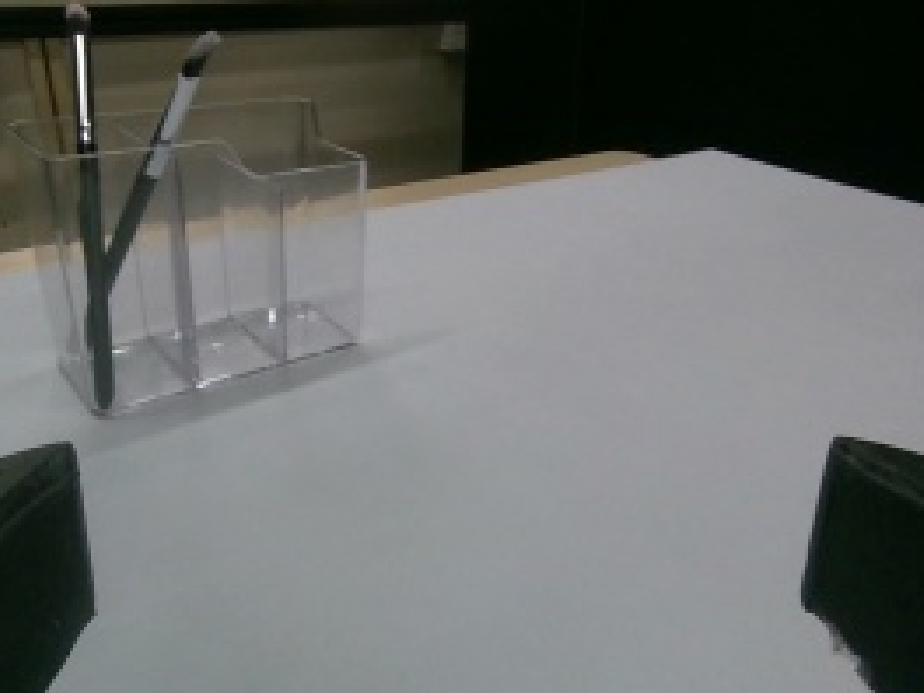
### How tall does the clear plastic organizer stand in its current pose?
approx. 99 mm

